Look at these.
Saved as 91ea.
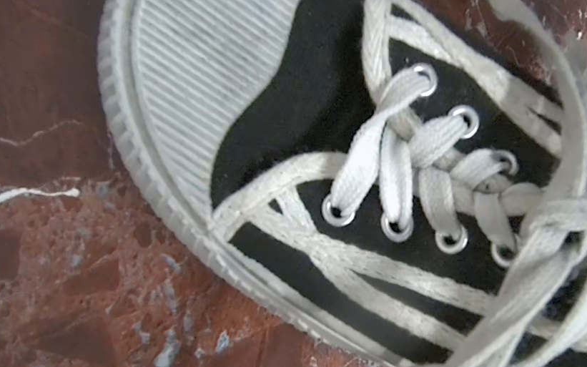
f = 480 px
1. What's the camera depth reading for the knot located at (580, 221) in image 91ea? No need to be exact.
approx. 9 cm
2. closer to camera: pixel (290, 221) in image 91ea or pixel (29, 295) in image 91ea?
pixel (290, 221) in image 91ea
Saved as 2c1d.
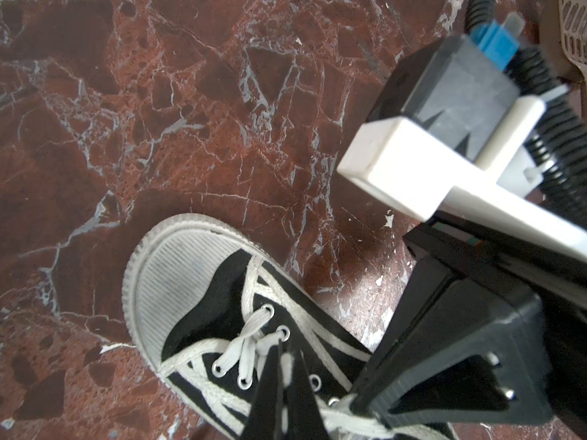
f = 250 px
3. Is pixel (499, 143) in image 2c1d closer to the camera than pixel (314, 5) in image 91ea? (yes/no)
yes
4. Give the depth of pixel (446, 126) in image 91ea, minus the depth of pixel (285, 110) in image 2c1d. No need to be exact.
-8 cm
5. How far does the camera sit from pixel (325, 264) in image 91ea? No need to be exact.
approx. 12 cm
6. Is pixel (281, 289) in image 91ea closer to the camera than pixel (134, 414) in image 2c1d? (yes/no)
yes
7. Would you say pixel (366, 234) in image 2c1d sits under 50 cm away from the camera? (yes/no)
yes
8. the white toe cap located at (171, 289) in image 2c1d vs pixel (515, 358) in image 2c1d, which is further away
the white toe cap located at (171, 289) in image 2c1d
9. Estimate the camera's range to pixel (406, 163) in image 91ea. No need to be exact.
approx. 12 cm
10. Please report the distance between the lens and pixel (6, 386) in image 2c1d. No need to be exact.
approx. 15 cm
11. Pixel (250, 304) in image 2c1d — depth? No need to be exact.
approx. 14 cm
